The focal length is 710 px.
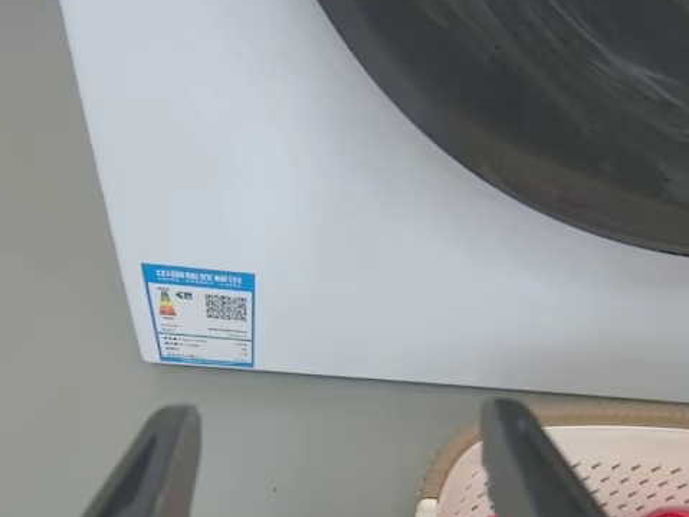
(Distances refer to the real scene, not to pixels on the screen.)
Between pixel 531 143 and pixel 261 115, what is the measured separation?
0.394 feet

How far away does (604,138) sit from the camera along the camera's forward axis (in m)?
0.297

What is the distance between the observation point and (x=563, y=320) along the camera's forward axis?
44.5cm

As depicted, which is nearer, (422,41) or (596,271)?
(422,41)

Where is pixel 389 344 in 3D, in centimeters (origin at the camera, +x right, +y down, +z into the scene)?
(2.9, 5.9, 47.4)

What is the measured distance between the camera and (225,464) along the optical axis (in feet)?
1.588

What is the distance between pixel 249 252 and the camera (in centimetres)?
40.3

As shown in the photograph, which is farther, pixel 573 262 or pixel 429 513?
pixel 573 262

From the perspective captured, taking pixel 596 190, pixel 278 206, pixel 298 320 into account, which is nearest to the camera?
pixel 596 190

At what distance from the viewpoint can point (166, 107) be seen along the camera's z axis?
32.6 cm

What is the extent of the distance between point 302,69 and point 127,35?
73 millimetres

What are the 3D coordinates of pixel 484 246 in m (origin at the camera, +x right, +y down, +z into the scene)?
(0.076, -0.006, 0.391)

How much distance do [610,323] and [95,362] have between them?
365 mm

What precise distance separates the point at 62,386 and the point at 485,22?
397 millimetres

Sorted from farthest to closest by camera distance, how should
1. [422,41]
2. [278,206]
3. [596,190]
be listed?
[278,206] → [596,190] → [422,41]

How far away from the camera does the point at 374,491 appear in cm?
48.1

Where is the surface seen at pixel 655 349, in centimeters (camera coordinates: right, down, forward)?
(20.6, 6.1, 46.6)

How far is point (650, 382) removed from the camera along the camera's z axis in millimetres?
500

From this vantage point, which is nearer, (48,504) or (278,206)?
(278,206)

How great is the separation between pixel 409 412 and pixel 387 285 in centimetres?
14.1

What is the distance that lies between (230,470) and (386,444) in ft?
0.368

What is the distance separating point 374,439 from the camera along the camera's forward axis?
50.5 cm

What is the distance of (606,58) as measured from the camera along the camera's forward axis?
27.7cm
